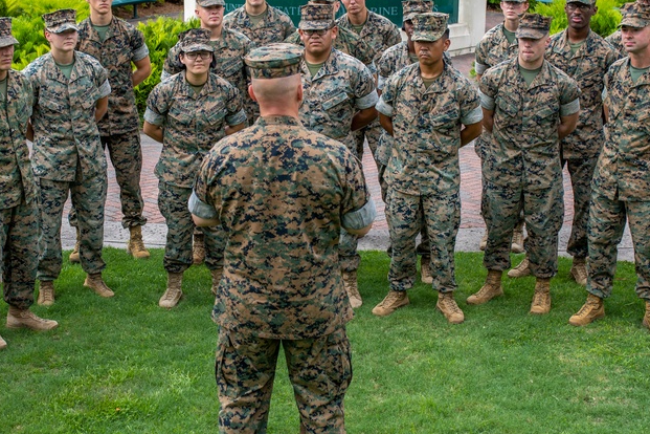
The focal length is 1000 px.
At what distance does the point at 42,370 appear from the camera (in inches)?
252

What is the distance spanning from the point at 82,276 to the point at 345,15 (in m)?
3.34

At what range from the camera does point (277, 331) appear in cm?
443

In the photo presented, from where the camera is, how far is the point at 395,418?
18.9 ft

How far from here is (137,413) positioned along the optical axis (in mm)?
5794

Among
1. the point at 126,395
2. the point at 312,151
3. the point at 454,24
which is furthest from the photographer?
the point at 454,24

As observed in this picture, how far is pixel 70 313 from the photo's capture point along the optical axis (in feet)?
24.1

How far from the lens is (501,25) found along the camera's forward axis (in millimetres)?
8747

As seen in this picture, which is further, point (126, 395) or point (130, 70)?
point (130, 70)

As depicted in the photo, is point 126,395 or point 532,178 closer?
point 126,395

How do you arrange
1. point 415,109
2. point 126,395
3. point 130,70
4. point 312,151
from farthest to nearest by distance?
point 130,70
point 415,109
point 126,395
point 312,151

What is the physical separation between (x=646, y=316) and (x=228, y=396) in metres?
3.66

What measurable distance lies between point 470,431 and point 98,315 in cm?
302

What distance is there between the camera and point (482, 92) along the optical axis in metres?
7.47

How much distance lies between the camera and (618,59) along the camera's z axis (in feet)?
25.5

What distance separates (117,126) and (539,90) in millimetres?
3412

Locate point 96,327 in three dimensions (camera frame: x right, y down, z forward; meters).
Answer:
(-1.63, 0.79, 7.08)

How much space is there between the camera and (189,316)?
733cm

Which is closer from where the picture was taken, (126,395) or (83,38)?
(126,395)

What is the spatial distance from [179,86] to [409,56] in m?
2.13

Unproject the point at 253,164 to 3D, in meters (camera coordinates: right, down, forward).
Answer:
(-0.31, -0.23, 4.28)

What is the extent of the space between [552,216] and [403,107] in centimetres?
134

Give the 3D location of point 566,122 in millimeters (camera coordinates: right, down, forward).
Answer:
(1738, -683, 7303)
